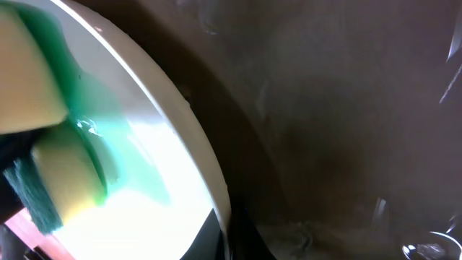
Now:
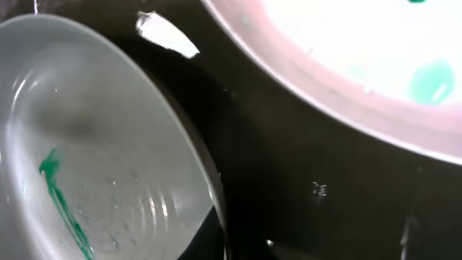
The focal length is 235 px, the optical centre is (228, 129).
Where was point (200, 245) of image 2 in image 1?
on the gripper
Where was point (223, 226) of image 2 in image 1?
on the gripper
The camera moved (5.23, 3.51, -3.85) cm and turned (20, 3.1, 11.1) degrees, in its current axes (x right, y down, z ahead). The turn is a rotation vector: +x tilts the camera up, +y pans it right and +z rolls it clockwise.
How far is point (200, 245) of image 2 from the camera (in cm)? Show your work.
Same point in image 1: it moves with the camera, so can't triangulate
Depth by eye ≈ 6.1 cm
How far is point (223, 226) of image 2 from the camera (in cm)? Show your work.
Same point in image 1: it moves with the camera, so can't triangulate
Depth by eye ≈ 8.2 cm
